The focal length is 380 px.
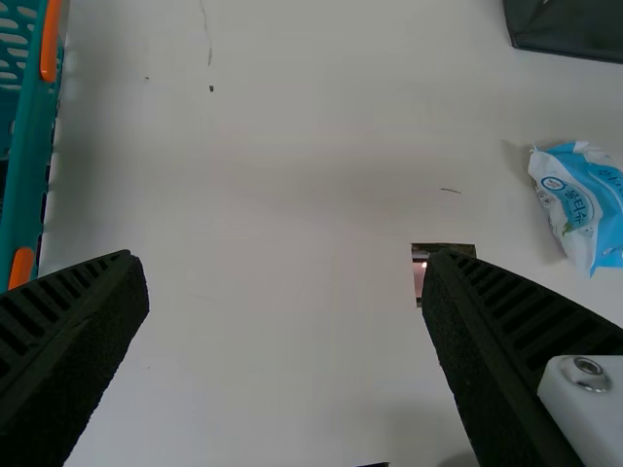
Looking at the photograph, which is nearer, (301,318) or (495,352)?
(495,352)

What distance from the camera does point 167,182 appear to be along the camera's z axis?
0.33m

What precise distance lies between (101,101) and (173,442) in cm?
28.9

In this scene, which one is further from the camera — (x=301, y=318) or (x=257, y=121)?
(x=257, y=121)

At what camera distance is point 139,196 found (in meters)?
0.32

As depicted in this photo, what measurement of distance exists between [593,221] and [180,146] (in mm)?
384

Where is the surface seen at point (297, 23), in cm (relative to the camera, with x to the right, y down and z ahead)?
(-1.5, -21.6, 40.0)

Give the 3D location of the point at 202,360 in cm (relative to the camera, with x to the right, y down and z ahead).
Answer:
(-8.6, 10.5, 29.8)

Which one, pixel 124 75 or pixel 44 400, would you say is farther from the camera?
pixel 124 75

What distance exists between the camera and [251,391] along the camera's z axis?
0.986 ft

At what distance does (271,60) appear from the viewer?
1.251 feet

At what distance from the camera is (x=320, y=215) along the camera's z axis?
35.1 centimetres

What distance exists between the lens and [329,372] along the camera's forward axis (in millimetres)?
317

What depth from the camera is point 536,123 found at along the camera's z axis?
0.44 metres

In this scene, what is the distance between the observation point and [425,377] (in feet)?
1.09

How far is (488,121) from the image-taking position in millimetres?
424

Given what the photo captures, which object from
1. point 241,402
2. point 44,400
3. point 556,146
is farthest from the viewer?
point 556,146

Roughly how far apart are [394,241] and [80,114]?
0.993 feet

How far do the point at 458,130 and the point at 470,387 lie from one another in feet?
1.24

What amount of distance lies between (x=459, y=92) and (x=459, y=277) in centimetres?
38.7

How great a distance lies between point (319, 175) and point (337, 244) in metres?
0.07

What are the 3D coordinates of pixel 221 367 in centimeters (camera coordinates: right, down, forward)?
(-7.1, 11.1, 30.0)

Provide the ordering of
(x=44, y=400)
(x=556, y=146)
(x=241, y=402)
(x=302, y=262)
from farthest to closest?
(x=556, y=146)
(x=302, y=262)
(x=241, y=402)
(x=44, y=400)
